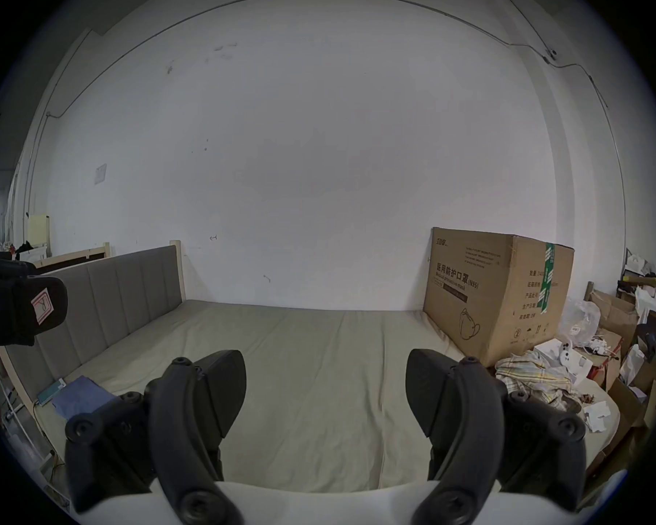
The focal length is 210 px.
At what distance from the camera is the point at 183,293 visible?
1.11 metres

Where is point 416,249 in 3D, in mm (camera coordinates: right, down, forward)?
(495, -74, 1086)

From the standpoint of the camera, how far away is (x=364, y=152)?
0.99 metres

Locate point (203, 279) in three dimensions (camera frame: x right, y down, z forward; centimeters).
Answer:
(-76.3, 10.6, 112.4)

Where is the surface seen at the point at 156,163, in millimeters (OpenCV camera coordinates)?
(-1169, -681, 980)

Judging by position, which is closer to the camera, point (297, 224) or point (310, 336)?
point (310, 336)

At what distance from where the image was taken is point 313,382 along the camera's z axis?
1.843 ft

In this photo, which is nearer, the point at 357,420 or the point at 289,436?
the point at 289,436

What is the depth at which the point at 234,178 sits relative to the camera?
101.9 cm

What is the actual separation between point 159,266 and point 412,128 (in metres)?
1.59

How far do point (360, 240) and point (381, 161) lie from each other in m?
0.44

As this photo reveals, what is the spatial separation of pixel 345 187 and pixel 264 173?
0.44 meters

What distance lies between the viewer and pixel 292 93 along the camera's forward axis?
0.92 m

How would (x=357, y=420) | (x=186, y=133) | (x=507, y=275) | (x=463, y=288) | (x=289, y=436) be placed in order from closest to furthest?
(x=289, y=436), (x=357, y=420), (x=507, y=275), (x=463, y=288), (x=186, y=133)

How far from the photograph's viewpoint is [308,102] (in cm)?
93.1

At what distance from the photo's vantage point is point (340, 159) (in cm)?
99.9

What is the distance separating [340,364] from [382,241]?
67.3 cm

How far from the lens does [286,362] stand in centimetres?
65.4

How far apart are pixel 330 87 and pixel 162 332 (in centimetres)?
153.3

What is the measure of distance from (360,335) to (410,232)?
612 mm

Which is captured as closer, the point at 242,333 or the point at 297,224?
the point at 242,333

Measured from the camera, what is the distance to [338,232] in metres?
1.07

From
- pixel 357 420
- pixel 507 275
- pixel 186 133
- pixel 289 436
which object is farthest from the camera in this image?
pixel 186 133
